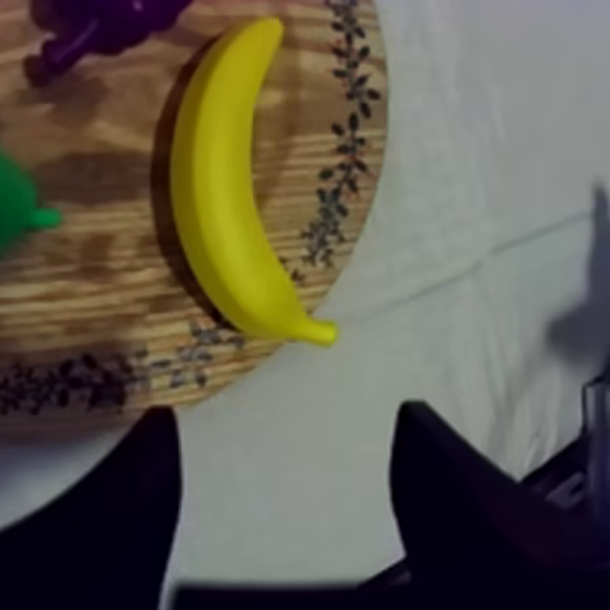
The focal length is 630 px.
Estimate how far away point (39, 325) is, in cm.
26.6
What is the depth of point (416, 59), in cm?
35.4
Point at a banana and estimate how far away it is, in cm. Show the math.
Position in the image: (239, 271)
Opposite edges: (214, 44), (267, 337)
Size in the image = sqrt((267 - 214)^2 + (337 - 44)^2) = 298 px
Physical size: about 14.1 cm
Depth = focal length * physical size / size in the image = 630 * 14.1 / 298 = 29.8 cm
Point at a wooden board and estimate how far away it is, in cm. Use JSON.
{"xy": [77, 338], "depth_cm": 27.3}
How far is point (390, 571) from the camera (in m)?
0.36
